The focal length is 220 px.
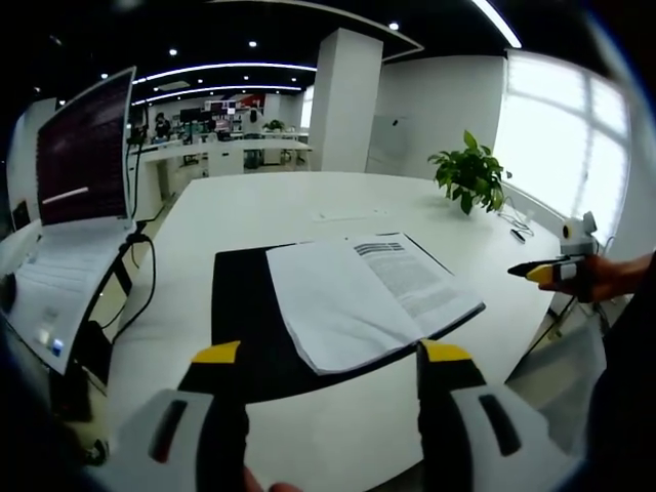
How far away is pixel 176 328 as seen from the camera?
24.8 cm

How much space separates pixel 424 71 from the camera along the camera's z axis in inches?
90.39

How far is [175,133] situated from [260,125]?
233.2 cm

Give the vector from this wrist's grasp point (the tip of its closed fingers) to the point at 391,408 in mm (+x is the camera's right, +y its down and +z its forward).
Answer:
(69, 137, 83)

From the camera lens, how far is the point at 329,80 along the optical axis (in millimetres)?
2260

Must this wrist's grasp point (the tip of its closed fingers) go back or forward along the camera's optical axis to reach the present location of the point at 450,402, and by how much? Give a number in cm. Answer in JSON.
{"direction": "back", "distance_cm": 6.5}

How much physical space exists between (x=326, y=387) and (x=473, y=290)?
14.86 inches

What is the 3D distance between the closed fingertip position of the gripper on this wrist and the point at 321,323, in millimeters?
198

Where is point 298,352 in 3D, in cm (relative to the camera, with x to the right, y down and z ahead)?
(-4.3, 14.1, 26.0)

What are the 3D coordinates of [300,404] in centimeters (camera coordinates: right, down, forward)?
(-3.5, 18.2, 19.8)

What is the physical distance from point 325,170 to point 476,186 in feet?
8.031

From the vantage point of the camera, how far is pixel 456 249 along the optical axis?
56.2cm

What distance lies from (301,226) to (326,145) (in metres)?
2.517

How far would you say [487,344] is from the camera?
0.276 m

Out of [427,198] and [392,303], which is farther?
[427,198]

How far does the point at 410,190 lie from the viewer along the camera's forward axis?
3.591 feet

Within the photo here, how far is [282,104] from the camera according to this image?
6291 millimetres

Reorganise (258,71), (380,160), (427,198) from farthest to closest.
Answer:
1. (258,71)
2. (380,160)
3. (427,198)

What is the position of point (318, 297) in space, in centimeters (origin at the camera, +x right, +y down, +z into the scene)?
(-2.1, 8.5, 34.9)

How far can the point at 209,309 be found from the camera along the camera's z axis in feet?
0.973

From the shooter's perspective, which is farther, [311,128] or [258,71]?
[258,71]

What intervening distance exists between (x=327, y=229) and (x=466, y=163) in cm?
73.9

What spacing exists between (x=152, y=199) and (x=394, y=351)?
9.428 ft

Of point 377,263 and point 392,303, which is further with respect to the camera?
point 377,263

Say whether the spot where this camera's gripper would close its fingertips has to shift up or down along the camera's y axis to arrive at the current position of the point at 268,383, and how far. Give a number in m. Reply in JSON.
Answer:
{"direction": "down", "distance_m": 0.108}

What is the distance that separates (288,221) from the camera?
1.912ft

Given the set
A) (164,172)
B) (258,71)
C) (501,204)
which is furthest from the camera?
(258,71)
